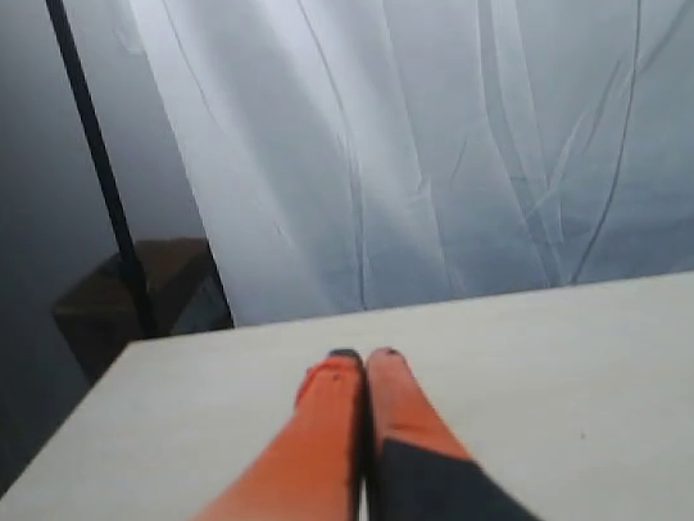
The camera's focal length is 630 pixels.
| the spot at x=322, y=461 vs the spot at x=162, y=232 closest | the spot at x=322, y=461 |
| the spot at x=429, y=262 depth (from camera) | 84.6 cm |
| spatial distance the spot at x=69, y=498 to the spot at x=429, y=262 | 49.2 cm |
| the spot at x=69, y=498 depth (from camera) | 54.9 cm |
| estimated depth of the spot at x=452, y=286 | 85.5 cm |
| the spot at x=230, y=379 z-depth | 66.7 cm |
